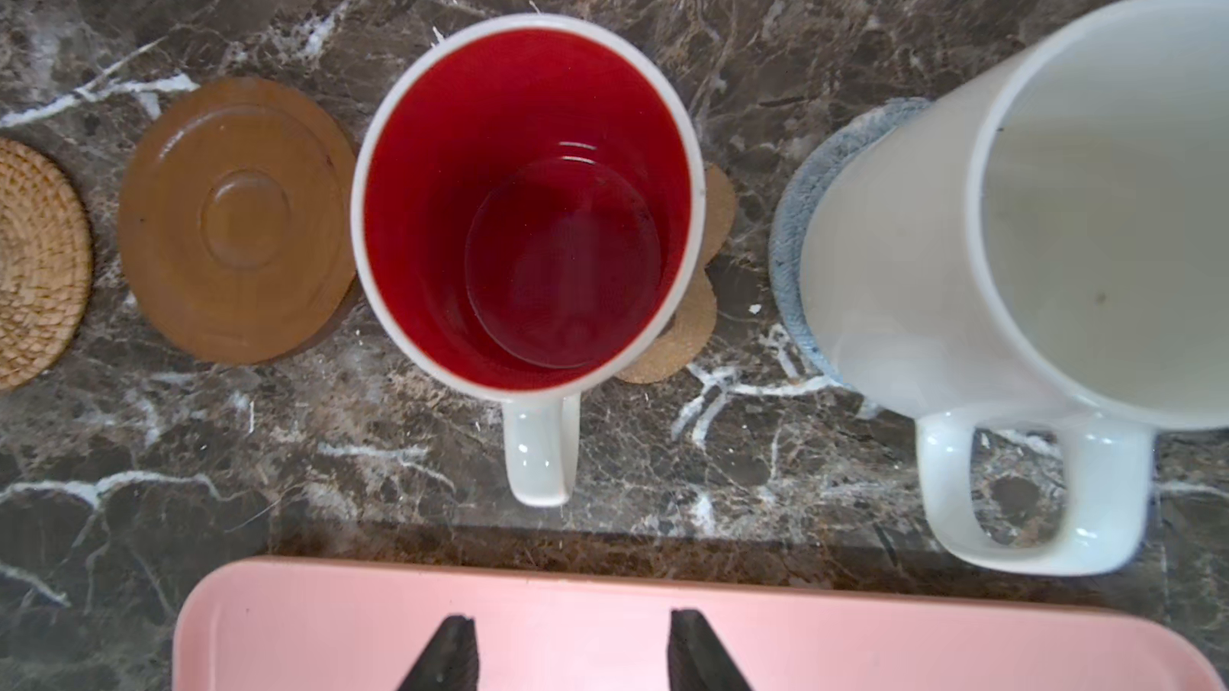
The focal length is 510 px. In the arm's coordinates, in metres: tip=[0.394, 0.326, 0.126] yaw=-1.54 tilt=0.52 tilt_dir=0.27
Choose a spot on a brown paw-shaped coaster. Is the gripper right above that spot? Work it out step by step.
Brown paw-shaped coaster: at (680, 337)
Going straight down, the gripper lands at: (607, 494)
Gap right in the image ≈ 0.029 m
Gap up in the image ≈ 0.057 m
Image right, in the arm's axes = (cos(yaw), sin(yaw)) = (cos(-1.54), sin(-1.54)) = (0.031, -1.000)
Image up, in the arm's axes = (-sin(yaw), cos(yaw)) = (1.000, 0.031)
Move = gap right × image right + gap up × image up = 0.029 × (0.031, -1.000) + 0.057 × (1.000, 0.031) = (0.058, -0.027) m
Goal = tip + move = (0.394, 0.326) + (0.058, -0.027) = (0.452, 0.299) m
Length of the move = √(0.058² + (-0.027)²) = 0.064 m
Lined up (within 0.02 m)? 0.064 ≥ 0.02, so no
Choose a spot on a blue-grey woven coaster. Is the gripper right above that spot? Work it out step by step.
Blue-grey woven coaster: at (803, 211)
Going straight down, the gripper lands at: (607, 494)
Gap right in the image ≈ 0.074 m
Gap up in the image ≈ 0.102 m
Image right, in the arm's axes = (cos(yaw), sin(yaw)) = (cos(-1.54), sin(-1.54)) = (0.031, -1.000)
Image up, in the arm's axes = (-sin(yaw), cos(yaw)) = (1.000, 0.031)
Move = gap right × image right + gap up × image up = 0.074 × (0.031, -1.000) + 0.102 × (1.000, 0.031) = (0.104, -0.071) m
Goal = tip + move = (0.394, 0.326) + (0.104, -0.071) = (0.498, 0.255) m
Length of the move = √(0.104² + (-0.071)²) = 0.126 m
Lined up (within 0.02 m)? 0.126 ≥ 0.02, so no
